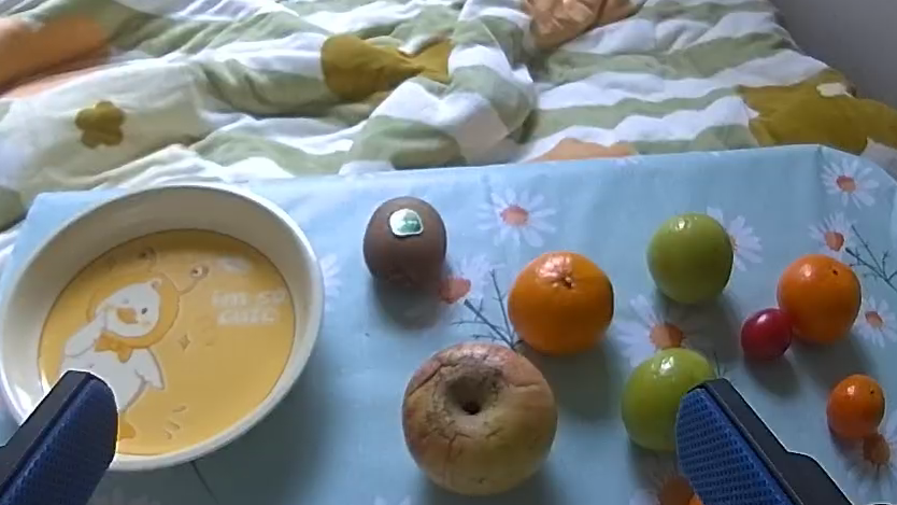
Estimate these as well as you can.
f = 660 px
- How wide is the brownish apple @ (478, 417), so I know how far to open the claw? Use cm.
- Something like 7.1 cm.
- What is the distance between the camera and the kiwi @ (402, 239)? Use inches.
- 15.2 in from the camera.
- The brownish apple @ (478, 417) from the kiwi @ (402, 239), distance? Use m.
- My estimate is 0.131 m.
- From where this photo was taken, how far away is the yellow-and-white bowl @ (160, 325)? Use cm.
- Roughly 37.4 cm from the viewpoint.
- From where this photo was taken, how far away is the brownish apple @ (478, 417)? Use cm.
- That's 28.1 cm.
